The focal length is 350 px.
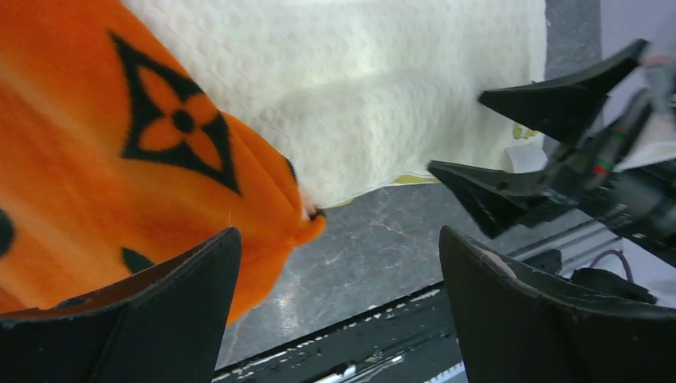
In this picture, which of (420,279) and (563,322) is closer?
(563,322)

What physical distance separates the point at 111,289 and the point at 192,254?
28 mm

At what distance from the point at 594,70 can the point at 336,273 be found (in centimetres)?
28.4

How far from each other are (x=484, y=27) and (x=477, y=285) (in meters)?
0.307

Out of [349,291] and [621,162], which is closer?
[621,162]

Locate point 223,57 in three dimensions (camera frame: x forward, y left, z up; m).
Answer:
(0.221, 0.077, 0.087)

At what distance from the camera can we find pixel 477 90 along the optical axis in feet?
1.085

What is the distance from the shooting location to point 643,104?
205 mm

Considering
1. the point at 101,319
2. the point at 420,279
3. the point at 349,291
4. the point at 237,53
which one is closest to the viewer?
the point at 101,319

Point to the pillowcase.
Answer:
[119,152]

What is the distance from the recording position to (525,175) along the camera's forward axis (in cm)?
22.4

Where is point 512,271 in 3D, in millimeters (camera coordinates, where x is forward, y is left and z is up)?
(94, -46, -22)

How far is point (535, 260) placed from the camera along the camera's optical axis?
51.6 cm

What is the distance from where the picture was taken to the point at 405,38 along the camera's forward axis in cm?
29.0

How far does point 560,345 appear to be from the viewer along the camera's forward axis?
6.6 centimetres

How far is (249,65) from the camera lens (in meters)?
0.229

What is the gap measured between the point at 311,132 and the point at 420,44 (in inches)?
5.28

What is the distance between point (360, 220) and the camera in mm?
379
